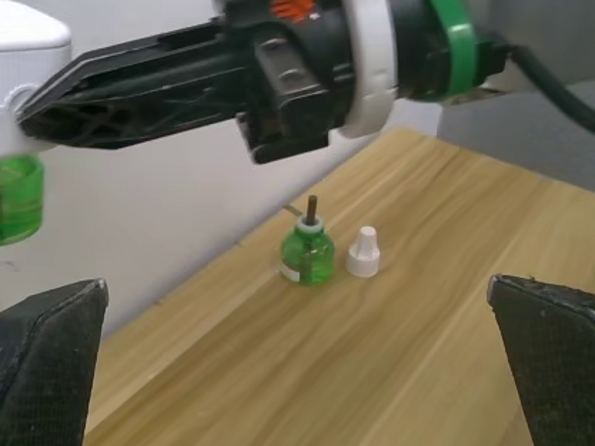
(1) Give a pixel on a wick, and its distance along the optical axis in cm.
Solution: (307, 254), 47.0 centimeters
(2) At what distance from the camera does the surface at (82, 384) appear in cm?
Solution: 8.4 centimeters
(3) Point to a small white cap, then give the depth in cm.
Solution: (365, 251), 48.9 centimeters
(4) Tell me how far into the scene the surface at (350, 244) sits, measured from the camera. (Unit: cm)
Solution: 53.0 centimeters
